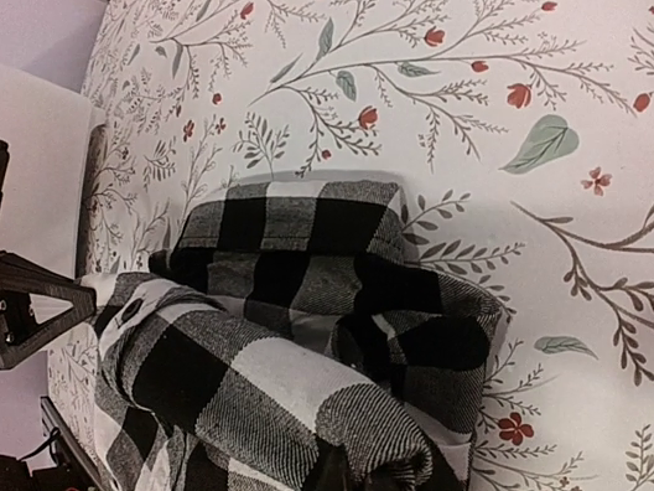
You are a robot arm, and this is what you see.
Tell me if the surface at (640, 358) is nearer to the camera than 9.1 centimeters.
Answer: no
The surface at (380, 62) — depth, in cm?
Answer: ~20 centimeters
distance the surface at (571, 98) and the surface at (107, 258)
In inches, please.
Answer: ~17 inches
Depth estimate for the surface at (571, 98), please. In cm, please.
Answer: ~14 centimeters
